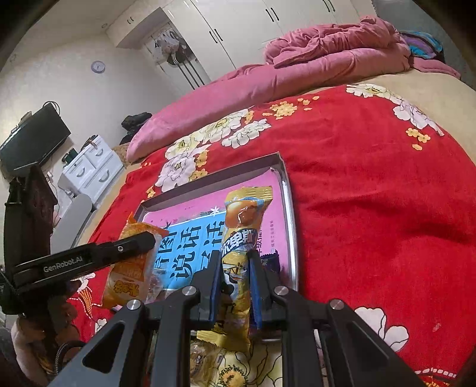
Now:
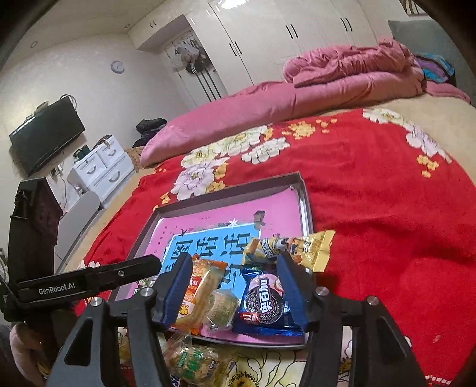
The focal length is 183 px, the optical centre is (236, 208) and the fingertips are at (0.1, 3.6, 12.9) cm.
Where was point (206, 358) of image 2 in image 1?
[192, 353]
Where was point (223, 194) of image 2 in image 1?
[204, 181]
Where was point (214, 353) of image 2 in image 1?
[199, 348]
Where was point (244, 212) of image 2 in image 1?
[225, 199]
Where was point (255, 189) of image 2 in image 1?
[235, 174]
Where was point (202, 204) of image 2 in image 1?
[185, 194]
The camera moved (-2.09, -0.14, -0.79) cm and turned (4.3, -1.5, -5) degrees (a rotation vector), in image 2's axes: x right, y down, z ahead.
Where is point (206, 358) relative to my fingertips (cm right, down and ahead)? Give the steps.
Match in image 1: (192, 353)
Lens distortion: too large to triangulate
Depth by eye ≈ 12.2 cm
Right of the camera ≈ -2.7 cm
Down from the camera ≈ 13.5 cm
From the fingertips = (right, down, depth) − fingertips = (-2.7, 13.5, 12.2) − (0.1, 3.6, 12.9) = (-2.8, 9.9, -0.7) cm
Between the fingers? no
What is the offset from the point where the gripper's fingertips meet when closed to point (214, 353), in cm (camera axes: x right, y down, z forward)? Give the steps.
Match in image 1: (199, 348)
Lens distortion: too large to triangulate
Depth by eye ≈ 12.9 cm
Right of the camera ≈ -2.0 cm
Down from the camera ≈ 13.4 cm
From the fingertips = (right, down, depth) − fingertips = (-2.0, 13.4, 12.9) − (0.1, 3.6, 12.9) = (-2.1, 9.8, 0.0) cm
Between the fingers? no
